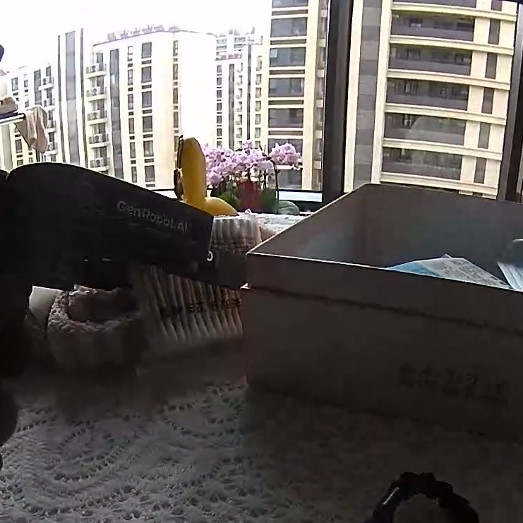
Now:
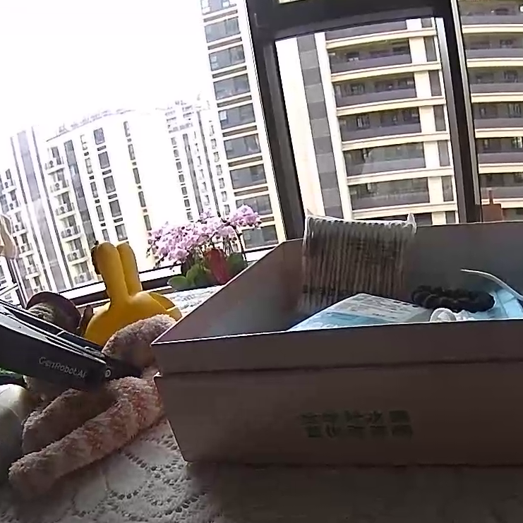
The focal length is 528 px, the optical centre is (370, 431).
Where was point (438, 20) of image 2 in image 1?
[521, 8]
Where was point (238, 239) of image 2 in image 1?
[274, 176]
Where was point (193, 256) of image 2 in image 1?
[227, 183]
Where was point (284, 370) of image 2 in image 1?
[392, 309]
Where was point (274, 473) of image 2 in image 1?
[347, 413]
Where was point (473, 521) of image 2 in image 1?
out of view
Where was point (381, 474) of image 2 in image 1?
[461, 435]
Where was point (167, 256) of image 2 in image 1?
hidden
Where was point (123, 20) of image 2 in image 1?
out of view
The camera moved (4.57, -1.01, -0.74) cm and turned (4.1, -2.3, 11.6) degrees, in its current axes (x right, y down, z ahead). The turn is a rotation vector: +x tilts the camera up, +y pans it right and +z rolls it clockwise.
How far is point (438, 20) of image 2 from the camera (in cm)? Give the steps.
Match in image 1: (521, 8)
Lens distortion: too large to triangulate
Depth by eye ~ 143.6 cm
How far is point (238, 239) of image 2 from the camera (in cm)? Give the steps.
Match in image 1: (274, 176)
Lens distortion: too large to triangulate
Depth by eye ~ 172.2 cm
